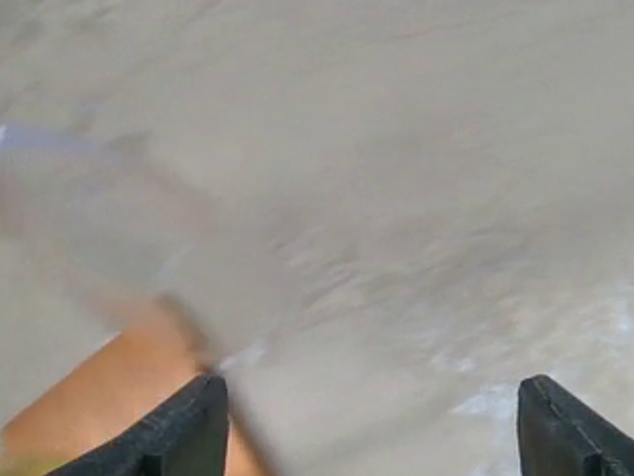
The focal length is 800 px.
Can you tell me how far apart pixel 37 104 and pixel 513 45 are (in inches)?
12.90

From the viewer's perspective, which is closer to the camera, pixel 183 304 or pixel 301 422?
pixel 301 422

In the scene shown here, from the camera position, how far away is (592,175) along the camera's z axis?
0.424 metres

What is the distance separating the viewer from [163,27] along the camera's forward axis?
22.35 inches

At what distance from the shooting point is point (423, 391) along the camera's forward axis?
0.411 meters

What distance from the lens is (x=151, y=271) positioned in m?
0.496

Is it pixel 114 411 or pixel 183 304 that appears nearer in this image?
pixel 114 411

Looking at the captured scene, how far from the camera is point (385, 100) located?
0.486 m

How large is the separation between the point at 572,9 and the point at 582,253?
0.152 m

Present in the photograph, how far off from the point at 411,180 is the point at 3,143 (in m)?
0.297

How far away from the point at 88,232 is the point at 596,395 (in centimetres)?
32.7

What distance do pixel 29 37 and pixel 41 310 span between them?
21.5cm

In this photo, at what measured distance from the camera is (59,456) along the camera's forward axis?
0.444m

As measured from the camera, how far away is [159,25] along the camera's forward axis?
1.868 feet

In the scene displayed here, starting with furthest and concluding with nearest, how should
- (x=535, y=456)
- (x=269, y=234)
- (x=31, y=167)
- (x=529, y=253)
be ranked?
(x=31, y=167) > (x=269, y=234) > (x=529, y=253) > (x=535, y=456)

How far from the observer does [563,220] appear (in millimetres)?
421

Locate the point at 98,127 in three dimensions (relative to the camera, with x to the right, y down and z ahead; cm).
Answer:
(-14.5, -7.3, 55.3)

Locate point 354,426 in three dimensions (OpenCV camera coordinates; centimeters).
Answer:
(2.0, 10.0, 41.7)

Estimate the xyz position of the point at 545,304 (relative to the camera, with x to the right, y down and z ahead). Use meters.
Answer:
(0.119, 0.034, 0.407)

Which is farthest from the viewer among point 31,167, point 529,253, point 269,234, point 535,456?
point 31,167

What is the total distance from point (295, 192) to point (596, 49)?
0.191 metres

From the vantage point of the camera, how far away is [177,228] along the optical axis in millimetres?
501

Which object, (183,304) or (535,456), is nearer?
(535,456)
